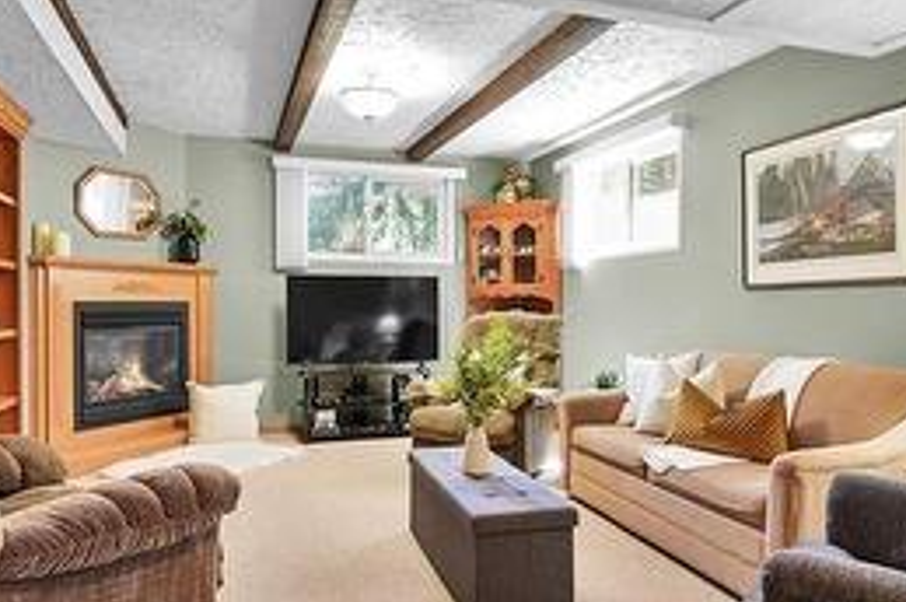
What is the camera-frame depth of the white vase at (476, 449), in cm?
278.5
